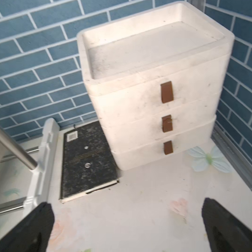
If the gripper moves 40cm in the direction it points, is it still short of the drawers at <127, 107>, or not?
no

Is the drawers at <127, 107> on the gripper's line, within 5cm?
yes

